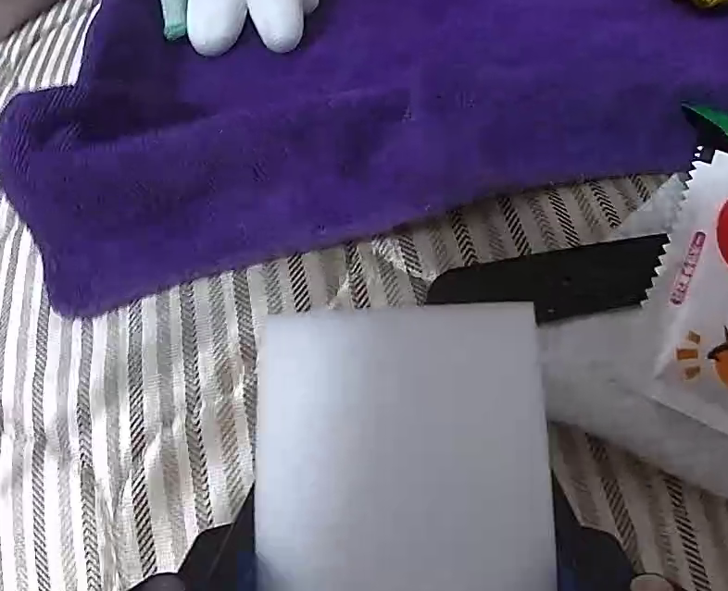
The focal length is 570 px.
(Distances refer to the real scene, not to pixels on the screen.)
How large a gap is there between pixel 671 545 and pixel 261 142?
0.459ft

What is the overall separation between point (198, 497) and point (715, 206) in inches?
5.55

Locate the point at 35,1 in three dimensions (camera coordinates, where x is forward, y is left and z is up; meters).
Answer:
(0.252, 0.188, 0.169)

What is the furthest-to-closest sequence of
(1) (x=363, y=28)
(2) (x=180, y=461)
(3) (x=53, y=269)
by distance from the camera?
(1) (x=363, y=28) → (3) (x=53, y=269) → (2) (x=180, y=461)

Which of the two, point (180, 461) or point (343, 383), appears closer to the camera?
point (343, 383)

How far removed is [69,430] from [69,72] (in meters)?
0.174

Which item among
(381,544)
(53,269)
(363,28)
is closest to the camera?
(381,544)

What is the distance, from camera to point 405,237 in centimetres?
15.9

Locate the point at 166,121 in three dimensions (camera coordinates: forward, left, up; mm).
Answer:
(166, 63, 55)

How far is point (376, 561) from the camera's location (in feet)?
0.276

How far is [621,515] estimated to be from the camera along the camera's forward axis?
11.6 cm

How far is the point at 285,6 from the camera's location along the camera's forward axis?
19.3 centimetres

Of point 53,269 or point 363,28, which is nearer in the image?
point 53,269

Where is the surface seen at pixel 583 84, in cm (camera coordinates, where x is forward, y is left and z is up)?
(14.1, -5.9, 5.9)

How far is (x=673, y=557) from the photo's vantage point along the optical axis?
0.109 metres

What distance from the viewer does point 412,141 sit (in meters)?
0.136

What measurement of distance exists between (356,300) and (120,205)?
68 mm

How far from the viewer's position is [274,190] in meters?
0.144

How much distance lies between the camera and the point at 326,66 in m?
0.196

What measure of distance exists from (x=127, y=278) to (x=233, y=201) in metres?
0.038

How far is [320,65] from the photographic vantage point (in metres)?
0.197

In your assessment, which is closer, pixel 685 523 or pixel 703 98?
pixel 685 523
